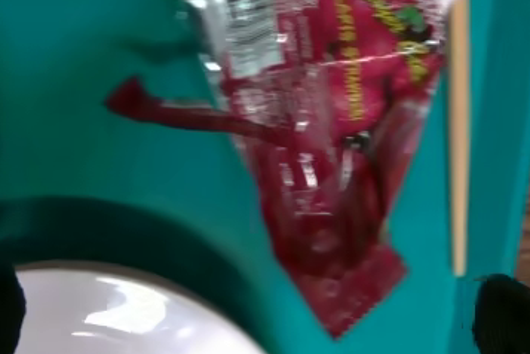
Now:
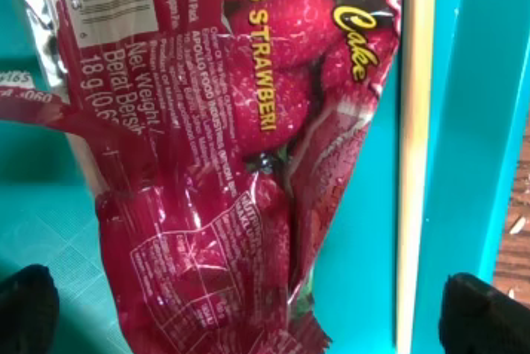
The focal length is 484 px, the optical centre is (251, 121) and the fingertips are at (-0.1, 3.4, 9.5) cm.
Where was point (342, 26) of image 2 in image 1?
[404, 52]
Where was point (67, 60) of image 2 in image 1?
[227, 87]
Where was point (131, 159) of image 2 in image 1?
[269, 147]
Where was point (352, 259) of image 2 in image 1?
[416, 200]
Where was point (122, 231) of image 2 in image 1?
[267, 193]
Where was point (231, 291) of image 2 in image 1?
[338, 229]
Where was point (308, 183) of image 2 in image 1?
[386, 154]
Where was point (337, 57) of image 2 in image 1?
[402, 72]
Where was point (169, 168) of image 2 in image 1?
[293, 151]
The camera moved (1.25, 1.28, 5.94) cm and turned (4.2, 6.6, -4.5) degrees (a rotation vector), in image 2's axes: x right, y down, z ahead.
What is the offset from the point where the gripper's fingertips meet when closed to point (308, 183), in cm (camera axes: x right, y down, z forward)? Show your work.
Same point in image 1: (386, 154)
Lens distortion: small
Without the rotation = (386, 154) rotated by (-4.2, -6.6, 4.5) degrees = (324, 197)
Disparity in x = 324 − 308 = 16 px
Pixels from centre = 324 − 251 = 73 px
Depth = (focal length × move right − pixels from centre × move ahead) / disparity = (484 × 1.25 − 73 × 5.94) / 16 = (605 − 433.62) / 16 = 171.38 / 16 = 10.7 cm
Right of the camera = (x − centre x) × depth / focal length = (308 − 251) × 10.7 / 484 = 1.3 cm
Down from the camera = (y − centre y) × depth / focal length = (183 − 121) × 10.7 / 484 = 1.4 cm
From the fingertips = (right, down, depth) − fingertips = (1.3, 1.4, 10.7) − (-0.1, 3.4, 9.5) = (1.4, -2.0, 1.2) cm
Would closing now pinch that exact spot? no
